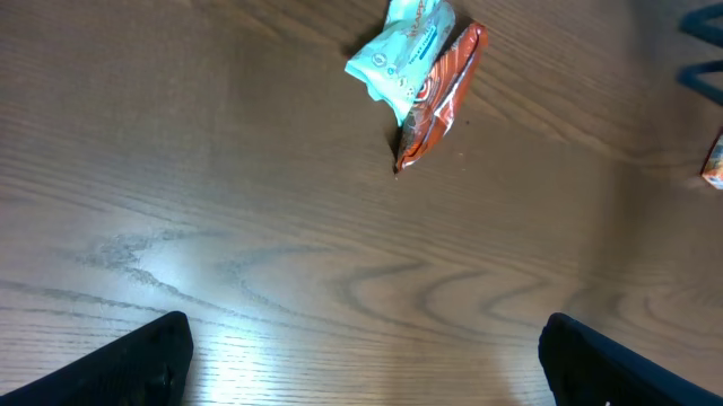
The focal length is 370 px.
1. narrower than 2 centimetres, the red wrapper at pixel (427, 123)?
No
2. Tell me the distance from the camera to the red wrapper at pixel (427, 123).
36.4 centimetres
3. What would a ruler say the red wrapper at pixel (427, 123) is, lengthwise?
15.2 centimetres
